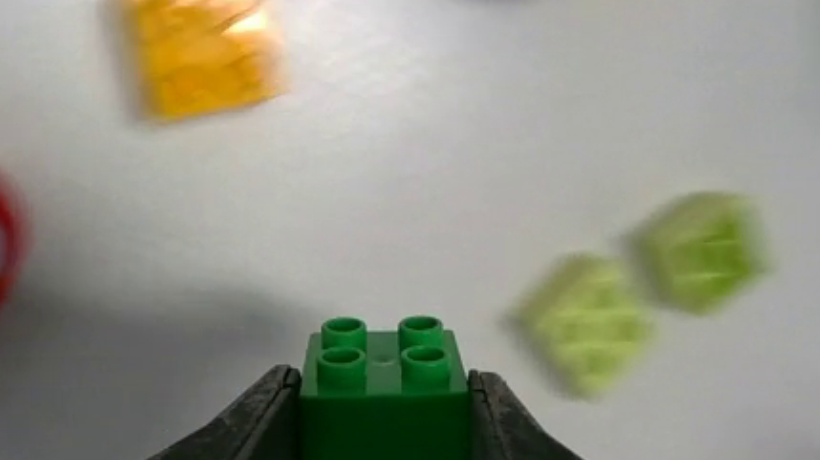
To push the dark green lego seen at <383, 392> toward the small green brick seen at <587, 323>, which side of the dark green lego seen at <383, 392> does my hand go on, left or right, from the camera's view?
Options: left | right
left
Should I advise someone starting from the dark green lego seen at <383, 392> to search to the right in the image for the small green brick seen at <587, 323>?
Options: yes | no
yes
With one ping from a sonar on the camera, would it pick up the echo off the dark green lego seen at <383, 392> after the one off the small green brick seen at <587, 323>?
Options: no | yes
no
If the small green brick seen at <587, 323> and the dark green lego seen at <383, 392> swapped places, would the small green brick seen at <587, 323> look smaller to the camera afterward?
Options: yes | no
no
